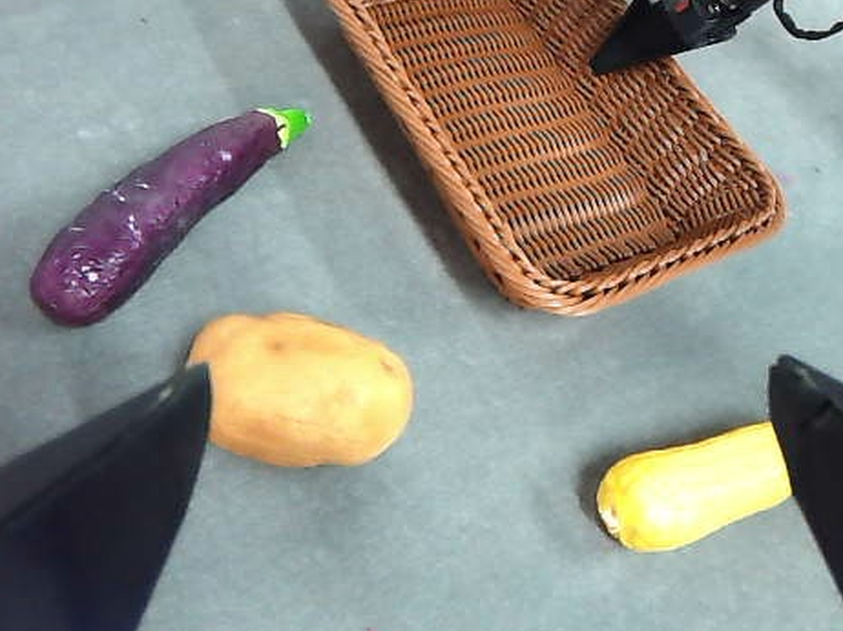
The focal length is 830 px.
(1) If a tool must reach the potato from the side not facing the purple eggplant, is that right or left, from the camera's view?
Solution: right
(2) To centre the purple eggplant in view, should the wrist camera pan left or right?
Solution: left
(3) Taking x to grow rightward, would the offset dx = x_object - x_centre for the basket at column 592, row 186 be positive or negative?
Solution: positive
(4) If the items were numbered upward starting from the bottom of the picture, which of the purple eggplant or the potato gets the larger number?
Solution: the purple eggplant
